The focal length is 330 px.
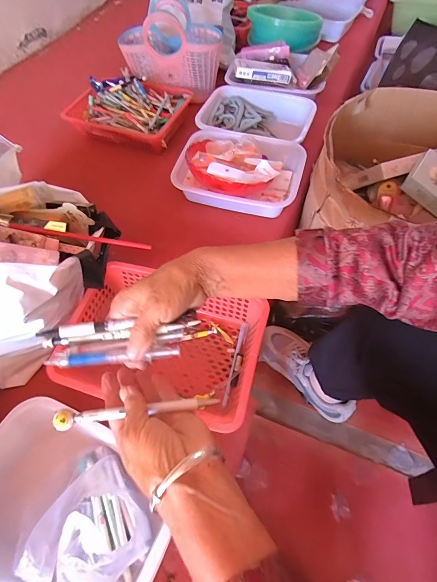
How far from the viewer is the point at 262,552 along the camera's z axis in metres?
0.224

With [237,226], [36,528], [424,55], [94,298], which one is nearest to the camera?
[36,528]

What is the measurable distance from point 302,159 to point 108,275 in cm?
52.7

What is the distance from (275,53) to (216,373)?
3.211 ft

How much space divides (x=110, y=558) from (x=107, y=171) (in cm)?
83.2

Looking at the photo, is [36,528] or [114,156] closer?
[36,528]

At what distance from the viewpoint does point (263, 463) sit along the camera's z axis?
0.673 meters

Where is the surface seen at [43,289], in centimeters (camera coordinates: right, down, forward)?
(-26.3, -0.3, 50.0)

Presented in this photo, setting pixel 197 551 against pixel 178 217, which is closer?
pixel 197 551

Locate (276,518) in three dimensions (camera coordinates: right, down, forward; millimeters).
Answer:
(106, 419, 629)

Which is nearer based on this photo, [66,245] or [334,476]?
[66,245]

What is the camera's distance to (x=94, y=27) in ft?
4.714

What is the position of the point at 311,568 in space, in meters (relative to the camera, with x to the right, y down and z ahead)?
(0.161, 0.480, 0.593)

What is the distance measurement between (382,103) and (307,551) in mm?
915

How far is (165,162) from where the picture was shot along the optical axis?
35.09 inches

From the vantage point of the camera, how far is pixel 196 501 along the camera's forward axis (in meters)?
0.231

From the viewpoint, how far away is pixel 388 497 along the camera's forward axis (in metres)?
0.636

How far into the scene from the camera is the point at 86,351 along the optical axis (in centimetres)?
31.1

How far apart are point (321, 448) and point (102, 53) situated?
1.751 meters

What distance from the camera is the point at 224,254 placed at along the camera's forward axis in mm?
323

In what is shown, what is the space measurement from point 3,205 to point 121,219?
0.306 metres

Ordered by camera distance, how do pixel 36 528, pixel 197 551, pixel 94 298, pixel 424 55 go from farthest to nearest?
1. pixel 424 55
2. pixel 94 298
3. pixel 36 528
4. pixel 197 551

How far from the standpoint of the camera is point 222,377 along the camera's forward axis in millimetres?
596
